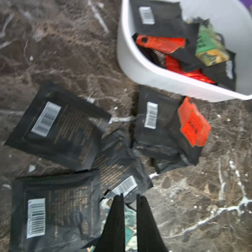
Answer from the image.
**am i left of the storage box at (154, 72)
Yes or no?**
yes

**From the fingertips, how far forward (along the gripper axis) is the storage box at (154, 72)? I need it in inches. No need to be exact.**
roughly 4in

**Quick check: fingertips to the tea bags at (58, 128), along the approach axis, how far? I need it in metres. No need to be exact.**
roughly 0.08m

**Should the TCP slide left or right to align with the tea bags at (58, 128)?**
left

